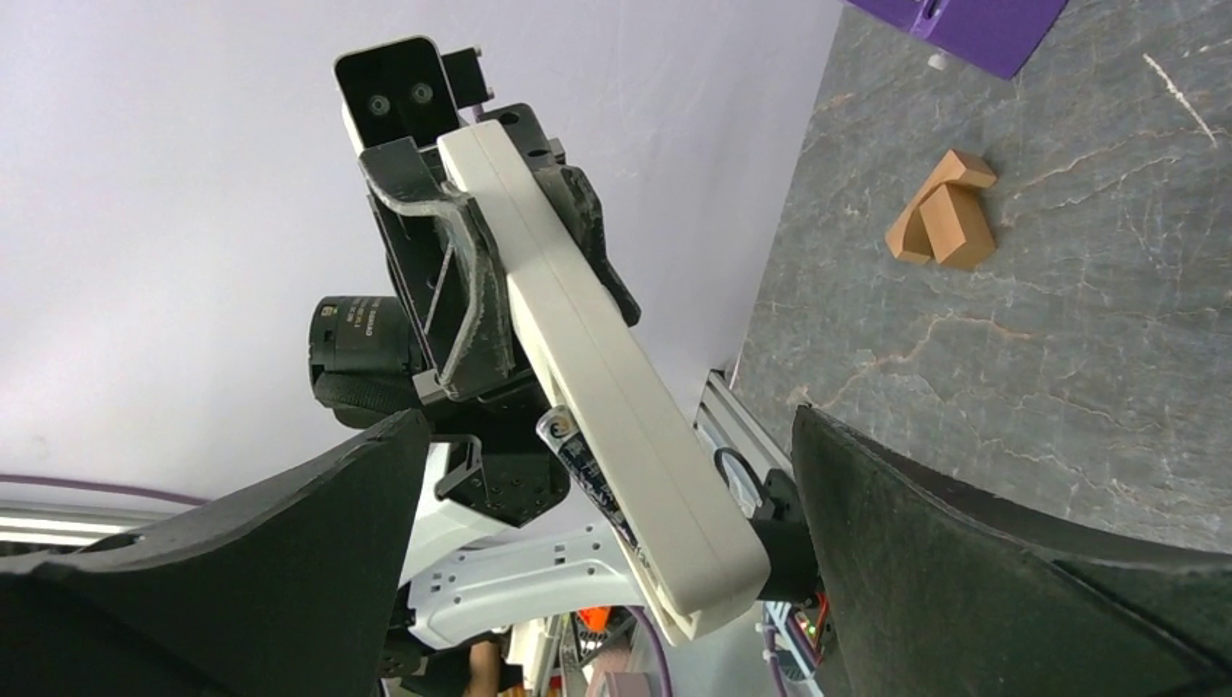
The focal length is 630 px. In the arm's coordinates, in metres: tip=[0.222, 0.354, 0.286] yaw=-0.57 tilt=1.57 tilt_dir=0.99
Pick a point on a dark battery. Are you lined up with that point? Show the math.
Dark battery: pixel (589, 472)
Where the gripper would land if lowered vertically: (607, 422)
Error right in the image ≈ 0.003 m
Error up in the image ≈ -0.016 m
Image right, in the arm's axes = (cos(yaw), sin(yaw)) = (cos(-0.57), sin(-0.57)) = (0.842, -0.540)
Image up, in the arm's axes = (-sin(yaw), cos(yaw)) = (0.540, 0.842)
Move = error right × image right + error up × image up = 0.003 × (0.842, -0.540) + (-0.016) × (0.540, 0.842) = (-0.006, -0.015) m
Goal = tip + move = (0.222, 0.354) + (-0.006, -0.015) = (0.216, 0.339) m
Distance to move = √((-0.006)² + (-0.015)²) = 0.016 m
Lined up (within 0.02 m)? 0.016 < 0.02, so yes
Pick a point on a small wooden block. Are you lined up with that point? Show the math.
Small wooden block: pixel (945, 218)
Where the gripper would land if lowered vertically: (607, 422)
Error right in the image ≈ -0.056 m (as if seen from straight overhead; perspective puts the point's pixel right of the landing spot)
Error up in the image ≈ 0.236 m
Image right, in the arm's axes = (cos(yaw), sin(yaw)) = (cos(-0.57), sin(-0.57)) = (0.842, -0.540)
Image up, in the arm's axes = (-sin(yaw), cos(yaw)) = (0.540, 0.842)
Move = error right × image right + error up × image up = -0.056 × (0.842, -0.540) + 0.236 × (0.540, 0.842) = (0.080, 0.229) m
Goal = tip + move = (0.222, 0.354) + (0.080, 0.229) = (0.302, 0.583) m
Distance to move = √(0.080² + 0.229²) = 0.243 m
Lined up (within 0.02 m)? 0.243 ≥ 0.02, so no
